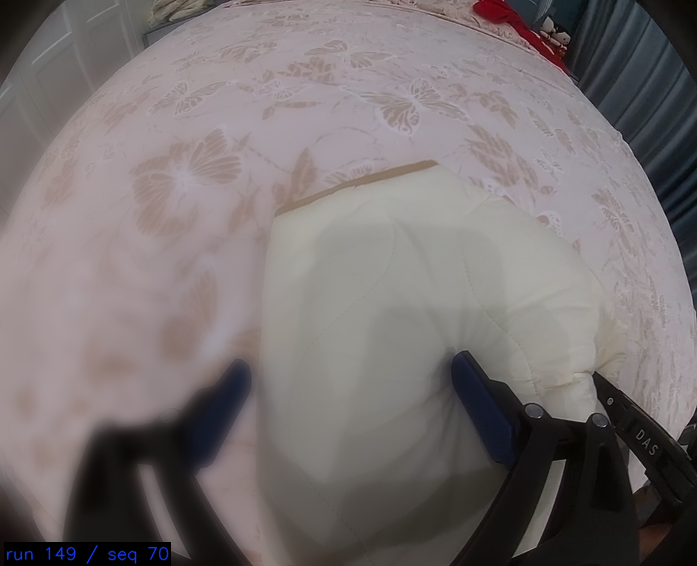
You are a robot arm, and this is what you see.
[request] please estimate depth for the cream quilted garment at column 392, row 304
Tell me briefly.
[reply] Approximately 0.122 metres.
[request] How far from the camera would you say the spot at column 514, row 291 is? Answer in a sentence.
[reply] It's 0.121 metres away.
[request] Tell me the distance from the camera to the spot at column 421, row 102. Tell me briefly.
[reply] Roughly 0.277 metres.
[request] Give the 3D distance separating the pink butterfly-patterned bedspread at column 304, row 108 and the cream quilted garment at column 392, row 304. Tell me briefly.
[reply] roughly 0.250 metres
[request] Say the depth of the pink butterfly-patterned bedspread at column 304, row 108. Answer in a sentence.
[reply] Its depth is about 0.251 metres.
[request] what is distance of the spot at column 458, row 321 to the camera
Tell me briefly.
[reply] Roughly 0.119 metres from the viewpoint.
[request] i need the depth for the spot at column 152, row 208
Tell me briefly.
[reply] 0.193 metres, roughly.
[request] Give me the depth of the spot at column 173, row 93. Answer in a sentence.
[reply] Its depth is about 0.269 metres.
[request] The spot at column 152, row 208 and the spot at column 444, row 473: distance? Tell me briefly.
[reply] Roughly 0.289 metres.
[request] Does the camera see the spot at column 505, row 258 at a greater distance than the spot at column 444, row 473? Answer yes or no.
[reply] yes
